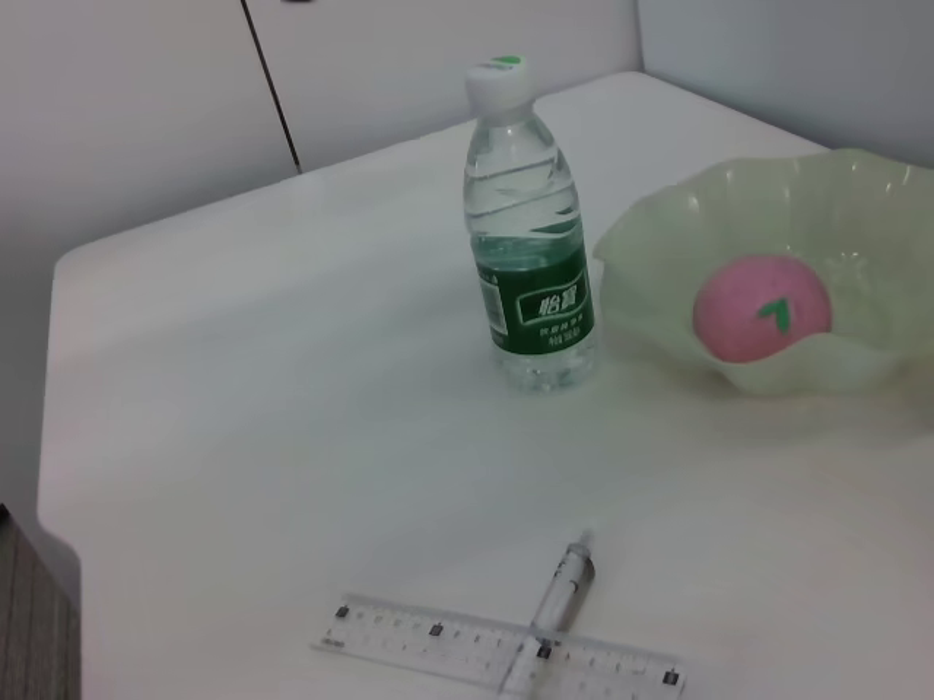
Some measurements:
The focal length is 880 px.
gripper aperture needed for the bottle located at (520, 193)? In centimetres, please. 6cm
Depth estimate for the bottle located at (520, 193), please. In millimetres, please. 437mm
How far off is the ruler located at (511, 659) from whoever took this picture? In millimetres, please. 347mm
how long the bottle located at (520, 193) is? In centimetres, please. 18cm
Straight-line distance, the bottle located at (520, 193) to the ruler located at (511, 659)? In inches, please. 9in
